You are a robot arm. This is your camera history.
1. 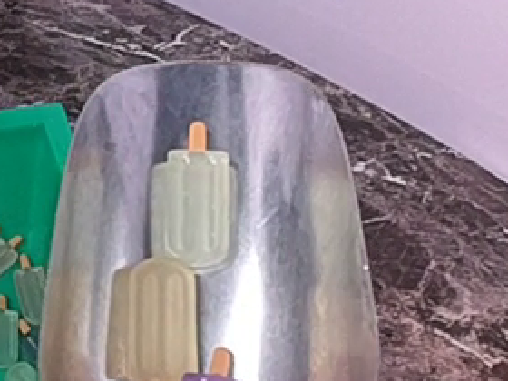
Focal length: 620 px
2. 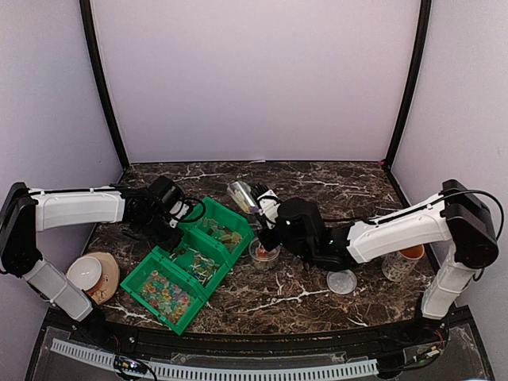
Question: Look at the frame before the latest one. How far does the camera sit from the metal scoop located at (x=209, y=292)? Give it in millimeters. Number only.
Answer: 105

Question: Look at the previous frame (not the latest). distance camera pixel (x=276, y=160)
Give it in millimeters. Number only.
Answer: 124

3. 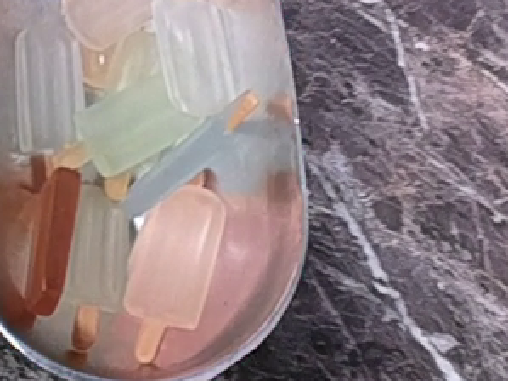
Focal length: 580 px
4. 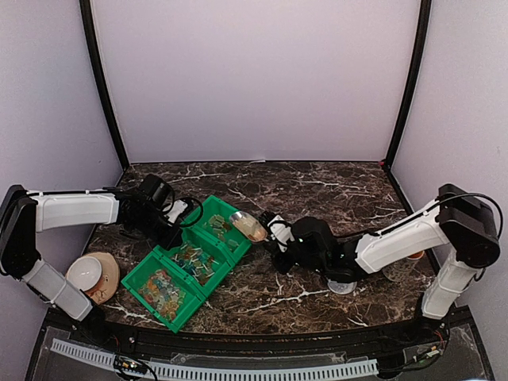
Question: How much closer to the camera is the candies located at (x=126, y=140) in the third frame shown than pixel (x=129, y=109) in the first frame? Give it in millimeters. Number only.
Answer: 26

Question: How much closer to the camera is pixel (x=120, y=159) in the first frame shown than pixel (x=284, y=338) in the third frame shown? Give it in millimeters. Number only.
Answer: 87

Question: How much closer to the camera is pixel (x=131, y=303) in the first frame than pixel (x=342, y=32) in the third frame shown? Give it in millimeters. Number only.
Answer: 200

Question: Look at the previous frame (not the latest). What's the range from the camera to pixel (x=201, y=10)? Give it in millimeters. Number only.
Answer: 112

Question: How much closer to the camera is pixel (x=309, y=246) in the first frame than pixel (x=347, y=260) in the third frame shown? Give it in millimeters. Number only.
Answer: 116

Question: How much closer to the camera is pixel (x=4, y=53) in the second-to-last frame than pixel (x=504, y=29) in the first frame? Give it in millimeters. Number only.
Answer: 378

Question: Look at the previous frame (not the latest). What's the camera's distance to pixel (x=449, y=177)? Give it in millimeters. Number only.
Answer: 269

